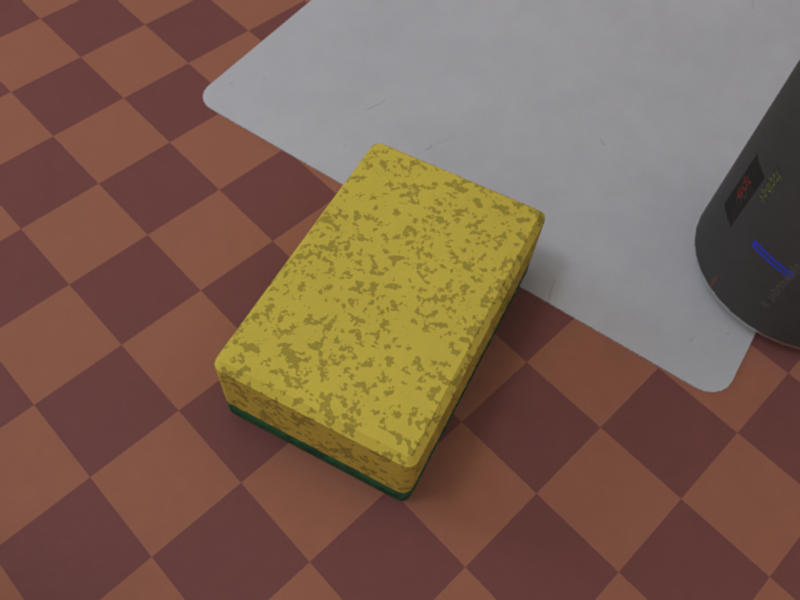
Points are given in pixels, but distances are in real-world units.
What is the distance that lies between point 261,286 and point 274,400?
59 millimetres

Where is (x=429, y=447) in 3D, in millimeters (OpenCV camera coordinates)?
(8, 38, 195)

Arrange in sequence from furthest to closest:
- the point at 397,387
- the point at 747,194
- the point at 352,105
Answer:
the point at 352,105, the point at 747,194, the point at 397,387

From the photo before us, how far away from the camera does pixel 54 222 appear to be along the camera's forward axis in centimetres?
24.9

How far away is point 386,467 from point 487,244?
69 millimetres

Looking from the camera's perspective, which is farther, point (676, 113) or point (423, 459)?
point (676, 113)

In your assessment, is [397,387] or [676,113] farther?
[676,113]

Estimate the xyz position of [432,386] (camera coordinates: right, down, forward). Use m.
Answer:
(0.008, 0.022, 0.192)

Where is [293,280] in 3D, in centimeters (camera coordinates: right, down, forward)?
(-2.9, -0.5, 20.6)

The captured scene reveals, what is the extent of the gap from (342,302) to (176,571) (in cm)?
8.0

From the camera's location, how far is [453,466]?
0.700ft

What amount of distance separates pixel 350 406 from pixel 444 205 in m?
0.07

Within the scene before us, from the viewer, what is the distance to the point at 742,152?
228 millimetres

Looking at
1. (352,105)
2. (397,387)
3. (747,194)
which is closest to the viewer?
(397,387)

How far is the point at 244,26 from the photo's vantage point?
30.3 cm

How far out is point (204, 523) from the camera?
20.1 centimetres

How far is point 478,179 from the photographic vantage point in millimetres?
268

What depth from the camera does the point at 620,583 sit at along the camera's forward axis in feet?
0.65

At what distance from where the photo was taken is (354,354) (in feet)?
0.64

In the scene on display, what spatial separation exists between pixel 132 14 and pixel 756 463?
275mm

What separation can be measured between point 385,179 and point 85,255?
0.10 m

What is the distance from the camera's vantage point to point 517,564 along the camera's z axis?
200mm
